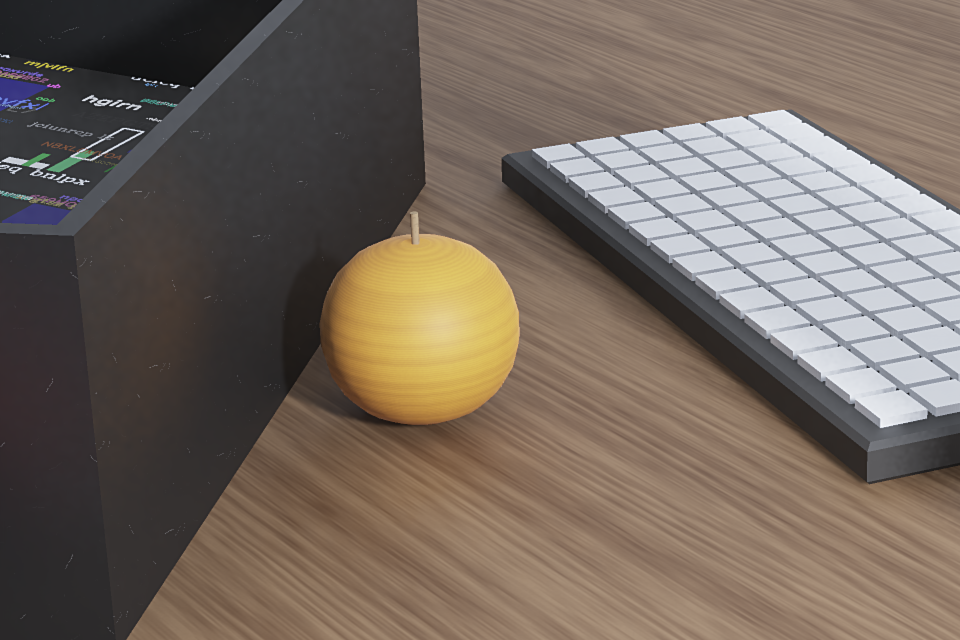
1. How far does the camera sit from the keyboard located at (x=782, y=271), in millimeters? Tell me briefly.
Approximately 882 millimetres.
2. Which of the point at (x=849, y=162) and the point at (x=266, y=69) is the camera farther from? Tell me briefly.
The point at (x=849, y=162) is further.
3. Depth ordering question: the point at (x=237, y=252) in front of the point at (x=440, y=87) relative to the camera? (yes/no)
Yes
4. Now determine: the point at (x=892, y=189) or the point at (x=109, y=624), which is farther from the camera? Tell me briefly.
The point at (x=892, y=189).
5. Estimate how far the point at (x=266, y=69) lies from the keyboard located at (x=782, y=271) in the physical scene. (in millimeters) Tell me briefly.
About 198 millimetres, straight-line.
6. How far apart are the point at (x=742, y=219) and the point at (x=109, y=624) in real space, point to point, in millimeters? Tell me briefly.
It's about 335 millimetres.
